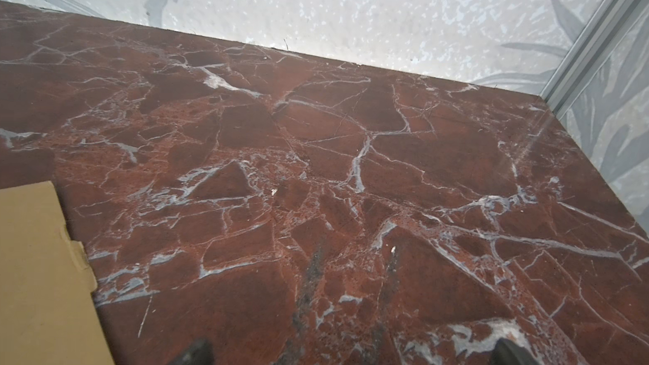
Q1. Exercise: find the lateral displacement from the fingertips to the cardboard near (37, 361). In meters, please. Round it. Just the number. Use signs: + is right.
A1. -0.15

Q2. What's the remaining forward stroke to the cardboard, in meters? Round it. Just the number.
A2. 0.03

Q3. Relative to the claw's center line in the wrist camera, how far up or down is the cardboard, in meters? Round it. Just the number. Count up as positive.
A3. -0.04

